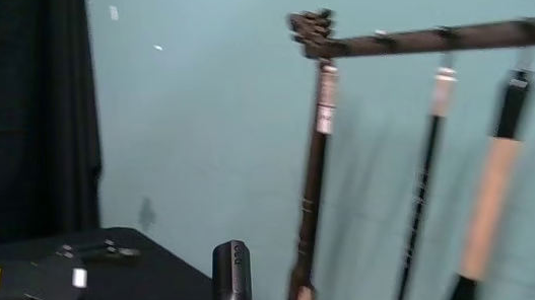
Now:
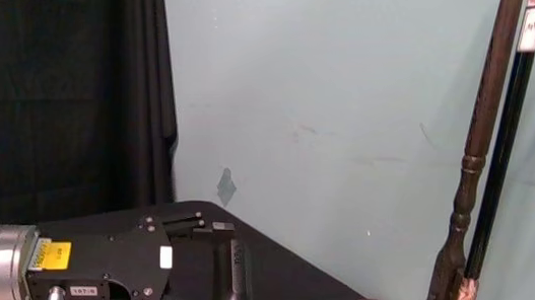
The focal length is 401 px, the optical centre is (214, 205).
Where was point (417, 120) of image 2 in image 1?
[289, 165]
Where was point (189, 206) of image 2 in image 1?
[109, 232]
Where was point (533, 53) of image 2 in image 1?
[329, 135]
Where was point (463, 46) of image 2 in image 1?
hidden
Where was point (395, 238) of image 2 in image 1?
[278, 259]
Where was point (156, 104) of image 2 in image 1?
[82, 137]
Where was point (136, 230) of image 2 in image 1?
[55, 256]
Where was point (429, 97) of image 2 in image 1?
[297, 148]
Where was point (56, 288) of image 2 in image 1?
out of view
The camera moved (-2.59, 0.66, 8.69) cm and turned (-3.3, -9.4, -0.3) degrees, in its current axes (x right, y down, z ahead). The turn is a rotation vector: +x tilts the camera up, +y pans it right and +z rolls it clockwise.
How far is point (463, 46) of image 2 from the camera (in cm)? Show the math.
Match in image 1: hidden, so can't triangulate
Depth by eye ~ 35.3 cm
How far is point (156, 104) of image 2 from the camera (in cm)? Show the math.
Match in image 1: (82, 137)
Lens distortion: small
With the camera's turn undone = (82, 137) rotated by (3.3, 9.4, 0.3) degrees = (151, 116)
Shift in y = 116 - 104 = 12 px
Pixels from centre = 116 - 205 = -89 px
Depth = (focal length * move down - pixels from centre * move ahead) / shift = (401 * 0.66 - (-89) * 8.69) / 12 = (264.66 - (-773.41)) / 12 = 1038.07 / 12 = 86.5 cm
